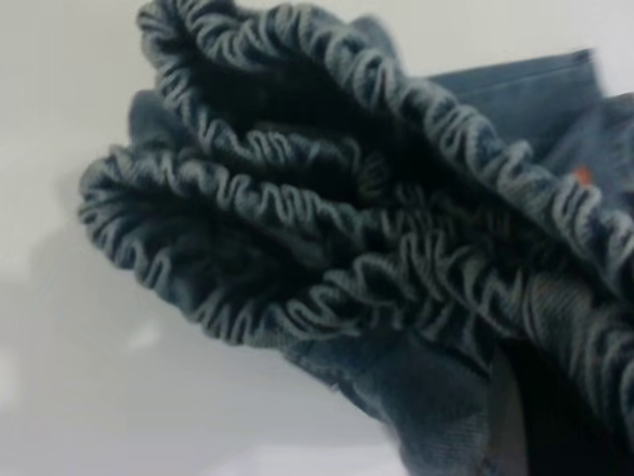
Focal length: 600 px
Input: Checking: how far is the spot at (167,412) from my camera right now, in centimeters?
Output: 29 centimeters.
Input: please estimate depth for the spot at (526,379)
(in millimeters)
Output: 107 millimeters.
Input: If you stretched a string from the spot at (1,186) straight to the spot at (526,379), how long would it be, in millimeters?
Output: 257 millimeters.
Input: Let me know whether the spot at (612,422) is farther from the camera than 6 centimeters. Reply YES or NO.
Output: YES.
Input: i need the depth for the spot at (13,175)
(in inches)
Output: 11 inches.
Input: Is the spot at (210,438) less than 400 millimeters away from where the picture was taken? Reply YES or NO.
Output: YES.
